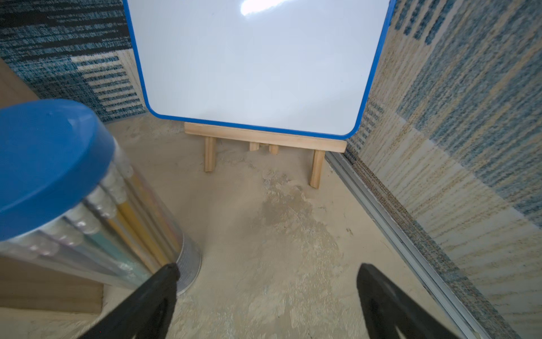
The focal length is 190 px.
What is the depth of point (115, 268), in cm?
12.1
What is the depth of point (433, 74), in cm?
22.5
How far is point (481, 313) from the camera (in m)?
0.236
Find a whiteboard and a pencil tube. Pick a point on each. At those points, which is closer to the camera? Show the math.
Whiteboard: pixel (257, 64), depth ≈ 23.4 cm
Pencil tube: pixel (53, 164), depth ≈ 7.9 cm
Depths: 7.9 < 23.4
Answer: pencil tube
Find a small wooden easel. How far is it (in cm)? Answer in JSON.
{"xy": [264, 138], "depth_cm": 26.4}
